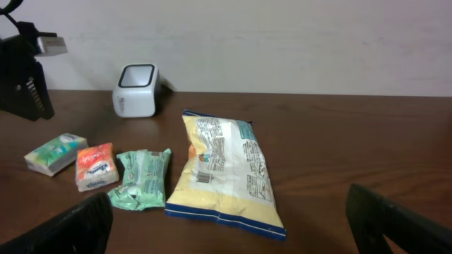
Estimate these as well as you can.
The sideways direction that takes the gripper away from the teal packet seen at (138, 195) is right.
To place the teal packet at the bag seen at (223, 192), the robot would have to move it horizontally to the right in the image.
